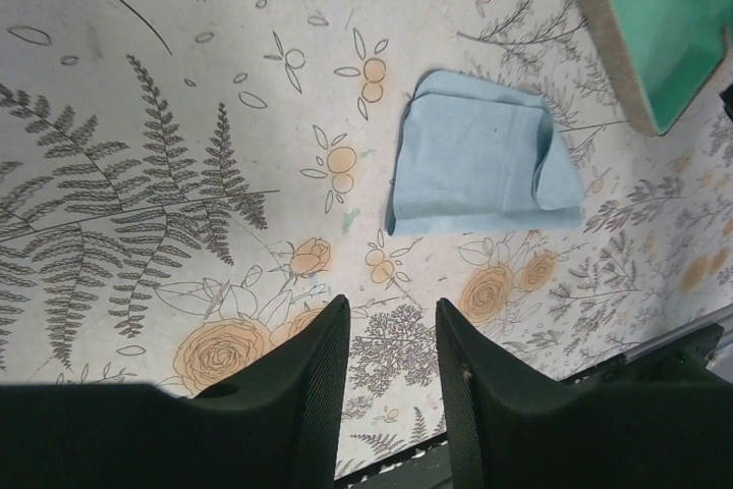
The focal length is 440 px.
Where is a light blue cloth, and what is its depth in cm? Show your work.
Position in the image: (486, 173)
Edge pixels: (481, 80), (486, 231)
Span in the image = sqrt((486 - 481)^2 + (231 - 80)^2) = 151 px
Physical span ≈ 7.7 cm
Distance = focal length * physical span / span in the image = 440 * 7.7 / 151 = 22.4 cm
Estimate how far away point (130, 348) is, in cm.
16.7
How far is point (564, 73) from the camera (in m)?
0.218
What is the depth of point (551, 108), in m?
0.224
